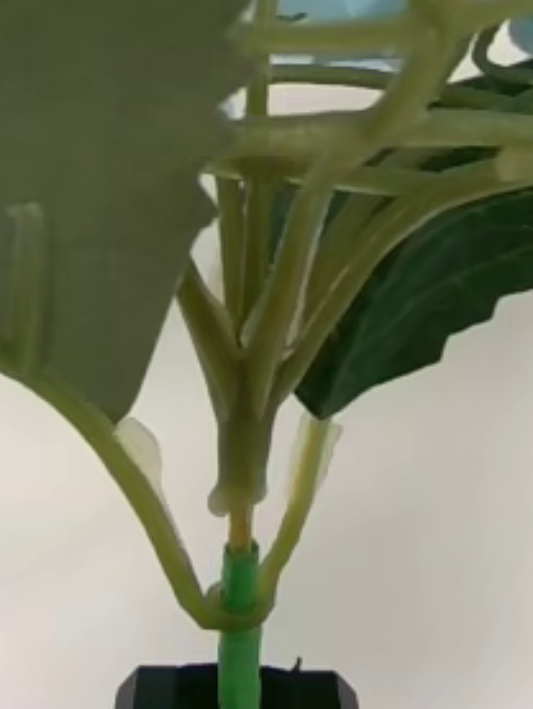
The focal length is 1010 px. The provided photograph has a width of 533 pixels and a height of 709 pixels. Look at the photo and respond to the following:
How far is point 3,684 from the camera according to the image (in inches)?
10.80

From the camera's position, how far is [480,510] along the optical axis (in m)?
0.31

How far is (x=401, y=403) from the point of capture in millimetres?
292

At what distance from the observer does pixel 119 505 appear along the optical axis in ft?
0.90

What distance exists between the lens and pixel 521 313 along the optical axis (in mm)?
297

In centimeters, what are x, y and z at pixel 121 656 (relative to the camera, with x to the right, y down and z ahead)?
(-3.9, 7.9, 28.2)

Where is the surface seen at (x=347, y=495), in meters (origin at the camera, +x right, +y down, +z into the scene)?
(0.023, 0.038, 0.293)

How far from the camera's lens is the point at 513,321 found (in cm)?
29.7

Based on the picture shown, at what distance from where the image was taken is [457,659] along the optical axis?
1.031 ft

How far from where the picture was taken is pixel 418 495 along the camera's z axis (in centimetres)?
30.0

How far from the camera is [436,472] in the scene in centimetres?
30.0
